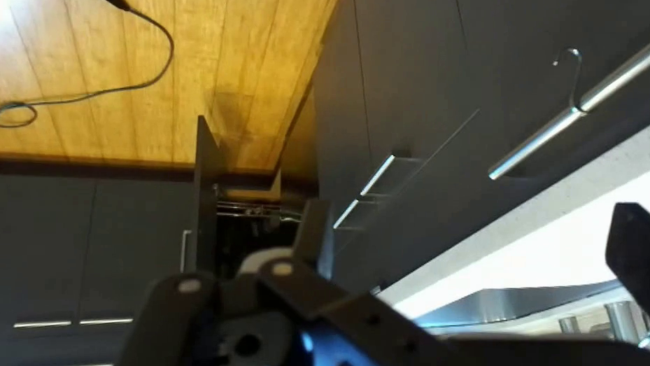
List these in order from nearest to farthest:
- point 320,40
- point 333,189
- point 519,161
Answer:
point 519,161, point 333,189, point 320,40

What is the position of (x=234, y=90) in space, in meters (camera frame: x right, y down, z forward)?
(-0.317, -0.330, 1.850)

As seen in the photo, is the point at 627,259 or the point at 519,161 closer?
the point at 627,259

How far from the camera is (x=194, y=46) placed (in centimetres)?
162.4

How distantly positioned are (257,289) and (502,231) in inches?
21.23

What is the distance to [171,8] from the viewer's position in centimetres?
146.6

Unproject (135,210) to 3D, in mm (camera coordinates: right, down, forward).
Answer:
(-780, 114, 2221)

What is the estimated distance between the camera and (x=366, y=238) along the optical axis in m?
1.04

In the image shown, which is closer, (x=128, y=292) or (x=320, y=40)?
(x=320, y=40)

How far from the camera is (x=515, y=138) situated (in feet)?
1.90

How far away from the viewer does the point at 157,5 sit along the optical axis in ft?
4.78

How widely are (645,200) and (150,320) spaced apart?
48.8 centimetres

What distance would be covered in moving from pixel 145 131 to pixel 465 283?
5.366 ft

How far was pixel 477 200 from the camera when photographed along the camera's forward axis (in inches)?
25.85

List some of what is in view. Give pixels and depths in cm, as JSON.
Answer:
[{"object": "long bar", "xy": [646, 59], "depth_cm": 39.3}]

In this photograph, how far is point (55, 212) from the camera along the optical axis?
7.059 feet

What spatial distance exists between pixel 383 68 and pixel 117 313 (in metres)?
1.55

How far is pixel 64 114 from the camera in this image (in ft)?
6.32
